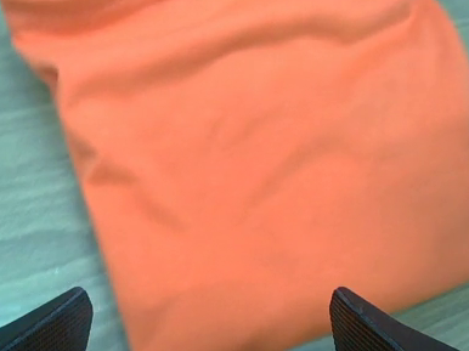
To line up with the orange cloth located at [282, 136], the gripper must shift right.
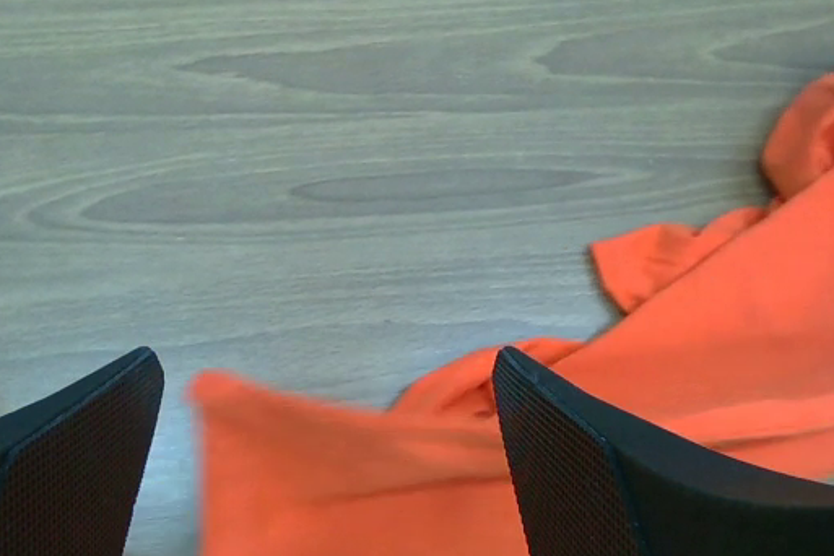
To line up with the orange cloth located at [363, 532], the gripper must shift right.
